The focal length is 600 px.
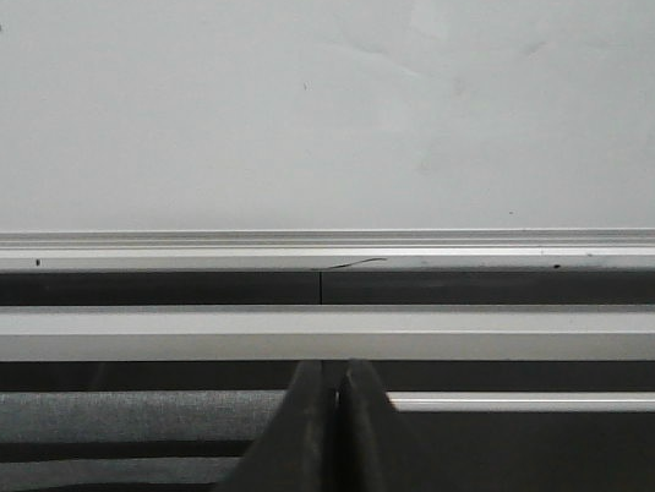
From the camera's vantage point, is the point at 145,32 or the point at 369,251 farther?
the point at 369,251

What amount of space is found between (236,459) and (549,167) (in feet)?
0.76

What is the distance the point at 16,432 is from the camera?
0.33 metres

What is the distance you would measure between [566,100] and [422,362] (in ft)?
0.49

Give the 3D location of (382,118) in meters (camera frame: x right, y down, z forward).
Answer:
(0.021, -0.048, 0.227)

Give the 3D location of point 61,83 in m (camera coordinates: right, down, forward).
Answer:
(-0.097, -0.059, 0.222)

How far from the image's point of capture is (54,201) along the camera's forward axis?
0.825 ft

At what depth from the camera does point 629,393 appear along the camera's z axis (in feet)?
1.05

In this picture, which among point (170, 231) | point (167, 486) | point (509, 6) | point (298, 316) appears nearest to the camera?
point (509, 6)

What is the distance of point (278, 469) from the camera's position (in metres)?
0.08

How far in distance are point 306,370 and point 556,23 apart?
0.16 m

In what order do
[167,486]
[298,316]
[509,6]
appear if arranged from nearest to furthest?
[509,6] < [298,316] < [167,486]

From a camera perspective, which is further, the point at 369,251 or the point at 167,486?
the point at 167,486

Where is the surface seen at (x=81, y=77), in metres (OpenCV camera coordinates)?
(-0.089, -0.061, 0.220)

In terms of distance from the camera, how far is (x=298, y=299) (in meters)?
0.29

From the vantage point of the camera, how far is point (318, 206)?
251 millimetres

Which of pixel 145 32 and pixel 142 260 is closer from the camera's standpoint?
pixel 145 32

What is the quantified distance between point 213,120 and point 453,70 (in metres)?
0.09

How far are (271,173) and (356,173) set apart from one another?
0.113 ft

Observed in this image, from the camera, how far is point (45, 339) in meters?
0.29

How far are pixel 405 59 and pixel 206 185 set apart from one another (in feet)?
0.31

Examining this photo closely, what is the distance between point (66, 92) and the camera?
0.22 meters

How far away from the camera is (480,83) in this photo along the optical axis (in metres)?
0.22
